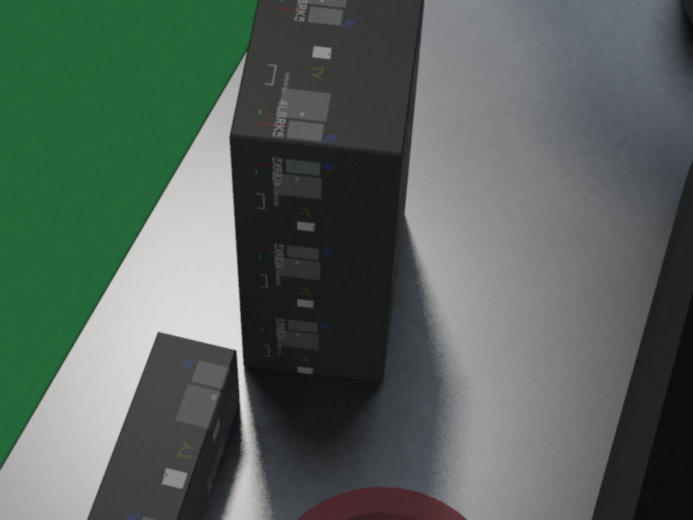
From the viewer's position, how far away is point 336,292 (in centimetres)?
67.5

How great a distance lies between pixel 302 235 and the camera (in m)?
0.643

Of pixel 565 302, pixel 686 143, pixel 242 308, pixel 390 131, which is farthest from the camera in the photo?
pixel 686 143

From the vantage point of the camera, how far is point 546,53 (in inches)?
33.38

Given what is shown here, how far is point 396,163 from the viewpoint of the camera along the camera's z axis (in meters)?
0.596

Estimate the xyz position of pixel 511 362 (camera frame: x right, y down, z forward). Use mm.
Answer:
(76, 48, 742)

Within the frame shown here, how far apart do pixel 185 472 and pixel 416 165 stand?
225mm

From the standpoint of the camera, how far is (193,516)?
67.5cm

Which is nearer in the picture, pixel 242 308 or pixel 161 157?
pixel 242 308

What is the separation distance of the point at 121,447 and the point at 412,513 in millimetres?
125

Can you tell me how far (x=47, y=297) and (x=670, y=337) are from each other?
1384 millimetres

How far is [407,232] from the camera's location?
2.564 feet

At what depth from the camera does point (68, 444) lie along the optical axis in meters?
0.714

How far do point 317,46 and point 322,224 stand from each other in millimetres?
70

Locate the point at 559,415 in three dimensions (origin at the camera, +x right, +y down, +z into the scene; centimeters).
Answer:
(9.7, 7.1, 72.8)

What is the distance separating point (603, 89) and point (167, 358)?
28.9cm

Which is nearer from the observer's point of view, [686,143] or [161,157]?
[686,143]

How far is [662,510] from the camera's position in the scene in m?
0.700

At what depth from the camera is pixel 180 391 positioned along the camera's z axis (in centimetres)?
67.7

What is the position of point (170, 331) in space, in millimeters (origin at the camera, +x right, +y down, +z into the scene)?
(-82, 33, 748)

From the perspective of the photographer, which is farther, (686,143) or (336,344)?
(686,143)

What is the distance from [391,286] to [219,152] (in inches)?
6.91

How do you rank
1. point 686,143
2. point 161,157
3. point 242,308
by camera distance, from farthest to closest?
1. point 161,157
2. point 686,143
3. point 242,308
